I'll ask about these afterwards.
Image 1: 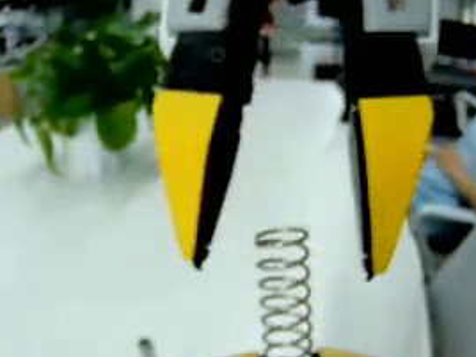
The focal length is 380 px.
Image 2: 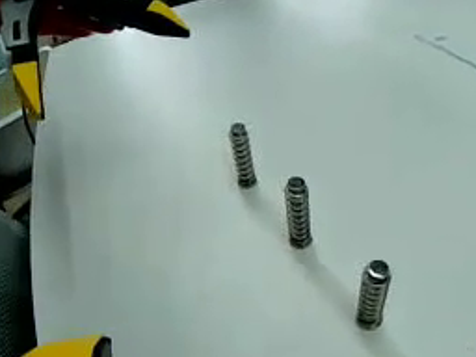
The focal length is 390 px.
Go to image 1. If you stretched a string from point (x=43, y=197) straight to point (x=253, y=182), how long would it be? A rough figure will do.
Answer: Straight line: 0.37 m.
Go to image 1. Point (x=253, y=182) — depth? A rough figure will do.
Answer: Around 0.64 m.
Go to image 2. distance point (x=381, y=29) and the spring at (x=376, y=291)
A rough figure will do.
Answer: About 0.51 m.
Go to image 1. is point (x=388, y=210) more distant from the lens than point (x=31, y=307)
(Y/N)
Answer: N.
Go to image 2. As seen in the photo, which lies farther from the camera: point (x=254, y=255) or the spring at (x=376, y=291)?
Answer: Point (x=254, y=255) lies farther out.
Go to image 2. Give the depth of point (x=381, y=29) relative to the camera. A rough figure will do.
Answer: Roughly 0.57 m.
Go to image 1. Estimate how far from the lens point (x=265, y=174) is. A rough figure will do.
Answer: Roughly 0.67 m.
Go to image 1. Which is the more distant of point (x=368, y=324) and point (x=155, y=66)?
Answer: That's point (x=155, y=66).
